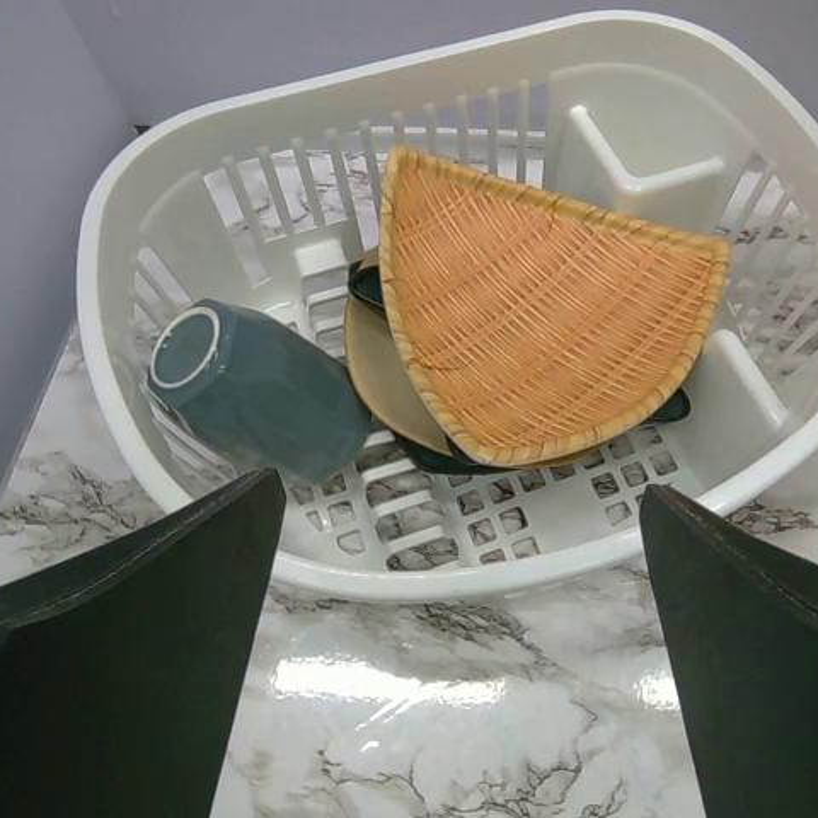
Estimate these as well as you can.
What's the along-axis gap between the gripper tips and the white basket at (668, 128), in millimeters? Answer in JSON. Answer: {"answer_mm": 364}
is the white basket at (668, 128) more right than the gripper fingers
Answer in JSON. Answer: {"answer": true}
